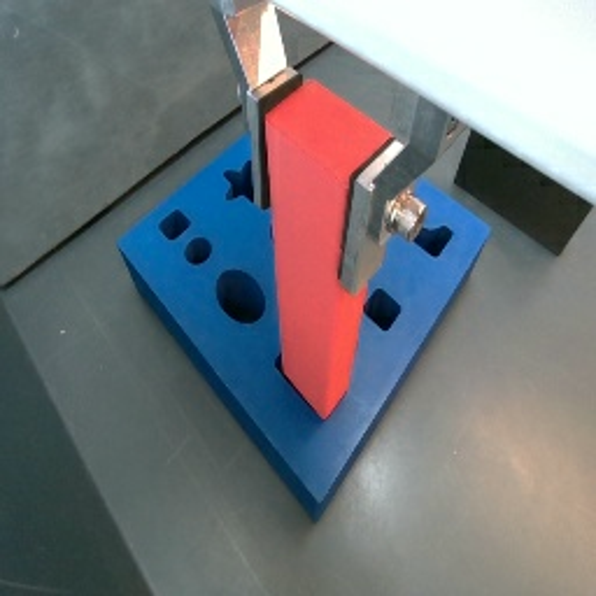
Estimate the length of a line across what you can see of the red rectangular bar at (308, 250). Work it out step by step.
Actual span ~ 14.3 cm
Edges: (288, 379), (333, 96)
Span in the image = sqrt((333 - 288)**2 + (379 - 96)**2) = 287 px
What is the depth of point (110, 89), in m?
0.38
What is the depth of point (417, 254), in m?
0.29
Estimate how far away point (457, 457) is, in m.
0.27
